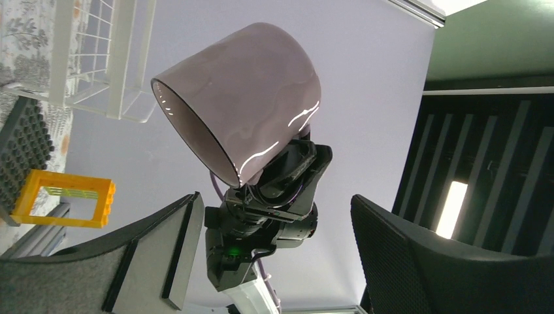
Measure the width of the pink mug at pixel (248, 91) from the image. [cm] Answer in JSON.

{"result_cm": 10.6}

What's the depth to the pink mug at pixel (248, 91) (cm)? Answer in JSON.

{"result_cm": 16.4}

